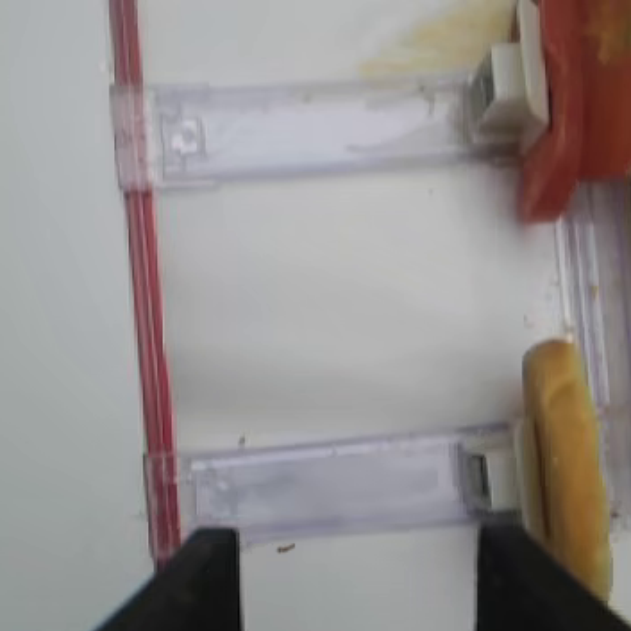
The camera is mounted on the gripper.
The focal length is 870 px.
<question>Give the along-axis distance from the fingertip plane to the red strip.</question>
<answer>About 20.1 cm.</answer>
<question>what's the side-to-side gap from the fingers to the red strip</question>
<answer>Left by 7.2 cm.</answer>
